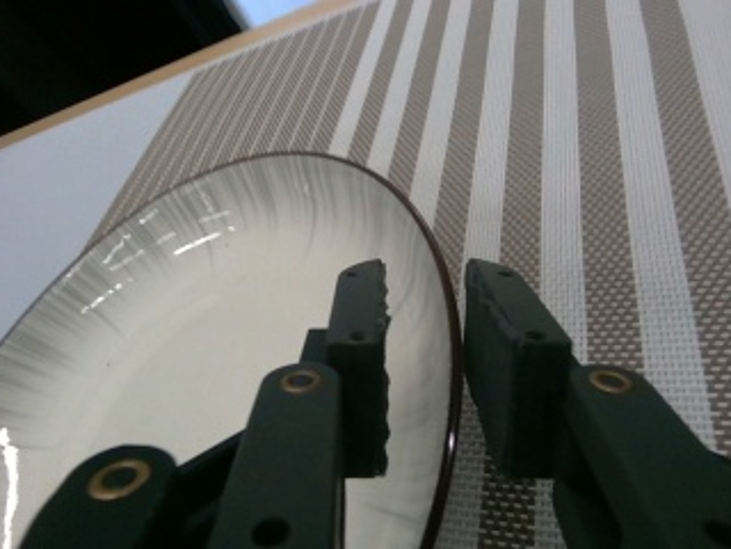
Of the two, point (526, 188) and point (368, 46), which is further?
point (368, 46)

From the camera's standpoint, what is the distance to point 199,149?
0.28m

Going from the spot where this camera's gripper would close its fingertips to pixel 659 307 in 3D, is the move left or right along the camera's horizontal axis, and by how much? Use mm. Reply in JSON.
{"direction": "right", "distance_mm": 57}

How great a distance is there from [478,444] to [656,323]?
2.05 inches

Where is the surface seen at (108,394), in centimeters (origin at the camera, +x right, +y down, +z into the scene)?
(-9.4, 4.4, 18.4)

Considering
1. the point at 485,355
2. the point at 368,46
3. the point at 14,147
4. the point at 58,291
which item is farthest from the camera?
the point at 14,147

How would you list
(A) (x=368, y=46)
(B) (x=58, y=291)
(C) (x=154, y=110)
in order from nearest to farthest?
(B) (x=58, y=291) < (A) (x=368, y=46) < (C) (x=154, y=110)

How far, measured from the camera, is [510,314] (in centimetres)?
8.2

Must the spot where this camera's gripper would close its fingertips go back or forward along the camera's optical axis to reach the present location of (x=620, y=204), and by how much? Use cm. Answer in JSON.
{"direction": "forward", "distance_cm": 2.3}

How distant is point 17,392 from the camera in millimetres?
181

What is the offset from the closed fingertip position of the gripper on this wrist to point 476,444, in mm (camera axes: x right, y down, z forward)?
(10, 26, -12)

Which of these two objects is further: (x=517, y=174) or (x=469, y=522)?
(x=517, y=174)

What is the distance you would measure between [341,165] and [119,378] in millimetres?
117

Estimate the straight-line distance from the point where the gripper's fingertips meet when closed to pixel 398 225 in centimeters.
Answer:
2.7

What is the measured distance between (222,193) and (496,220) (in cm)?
9.7

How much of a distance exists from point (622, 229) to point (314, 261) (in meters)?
0.09

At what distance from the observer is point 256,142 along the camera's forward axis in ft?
0.83

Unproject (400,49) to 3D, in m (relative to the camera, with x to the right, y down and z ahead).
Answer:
(0.017, -0.109, 0.240)

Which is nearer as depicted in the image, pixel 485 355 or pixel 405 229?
pixel 485 355

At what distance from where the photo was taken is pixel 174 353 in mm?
181

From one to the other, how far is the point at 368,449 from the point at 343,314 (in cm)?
2.2

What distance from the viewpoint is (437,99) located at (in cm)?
20.2

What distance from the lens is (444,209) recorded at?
0.17 m

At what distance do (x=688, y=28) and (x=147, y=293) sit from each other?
0.706 feet

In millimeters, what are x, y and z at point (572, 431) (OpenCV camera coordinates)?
(30, 22, 70)

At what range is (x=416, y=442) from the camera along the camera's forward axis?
9.8 centimetres

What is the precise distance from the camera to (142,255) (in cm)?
19.5
